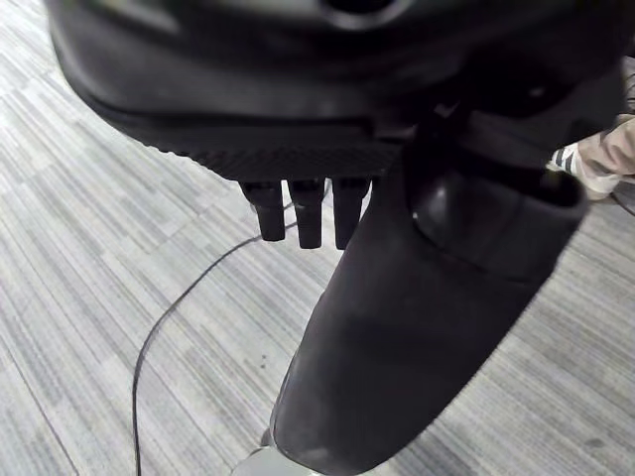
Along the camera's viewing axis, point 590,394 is 555 mm out.
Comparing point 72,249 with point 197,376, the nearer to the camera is point 197,376.
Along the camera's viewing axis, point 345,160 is 68 mm out.
